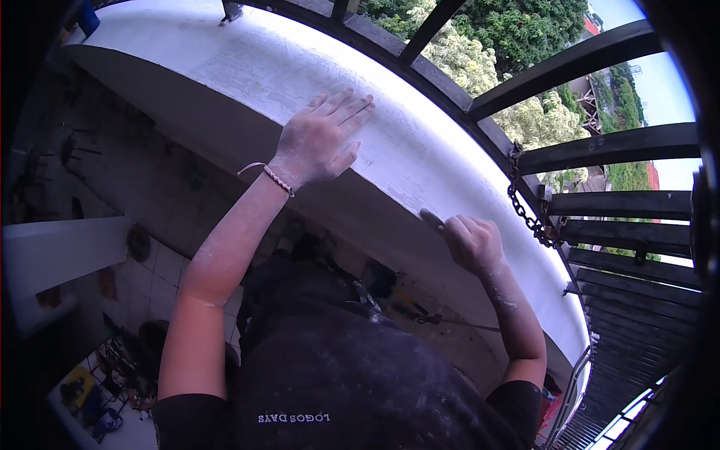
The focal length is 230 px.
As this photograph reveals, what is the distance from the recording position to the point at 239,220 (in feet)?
0.884

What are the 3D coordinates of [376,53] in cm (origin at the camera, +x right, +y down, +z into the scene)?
(2.6, -22.6, 24.4)

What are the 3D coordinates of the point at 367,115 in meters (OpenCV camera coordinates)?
(0.016, -0.159, 0.311)

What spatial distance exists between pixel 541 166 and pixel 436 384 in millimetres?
310

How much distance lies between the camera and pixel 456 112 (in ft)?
0.876

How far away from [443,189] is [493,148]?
109mm

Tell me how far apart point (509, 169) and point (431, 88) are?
0.544 ft

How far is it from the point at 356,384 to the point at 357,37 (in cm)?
39.4

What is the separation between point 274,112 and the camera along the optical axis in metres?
0.288

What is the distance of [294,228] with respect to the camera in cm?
136.1

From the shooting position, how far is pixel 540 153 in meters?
0.242

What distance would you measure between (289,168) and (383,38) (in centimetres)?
21.7

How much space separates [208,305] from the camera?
0.766ft

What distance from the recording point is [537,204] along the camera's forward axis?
30.7 cm

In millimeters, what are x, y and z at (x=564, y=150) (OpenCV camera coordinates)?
(281, -101, 204)

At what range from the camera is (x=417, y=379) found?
7.36 inches

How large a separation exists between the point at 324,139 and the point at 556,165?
0.321 meters

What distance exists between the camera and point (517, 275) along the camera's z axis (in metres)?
0.433
